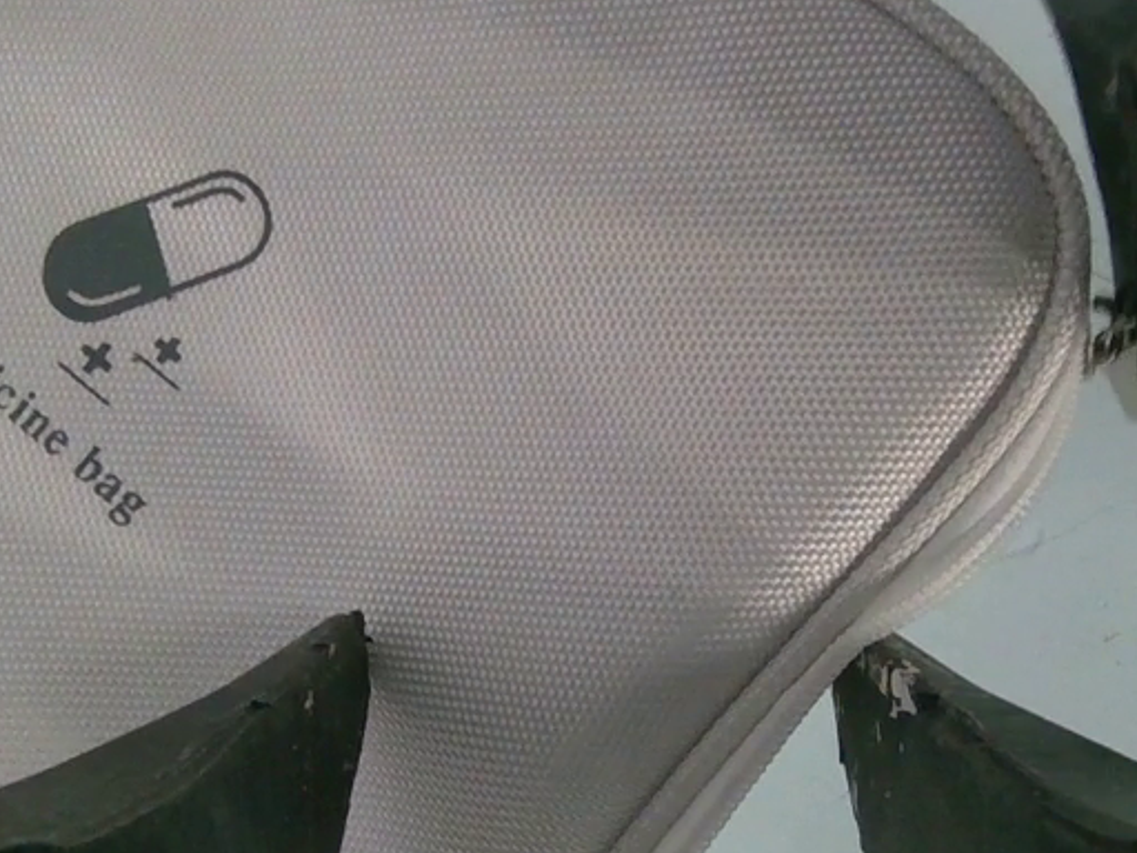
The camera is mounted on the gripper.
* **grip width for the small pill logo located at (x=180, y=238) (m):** 0.018
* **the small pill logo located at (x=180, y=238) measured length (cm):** 4.3
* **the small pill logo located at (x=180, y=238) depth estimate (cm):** 16.4
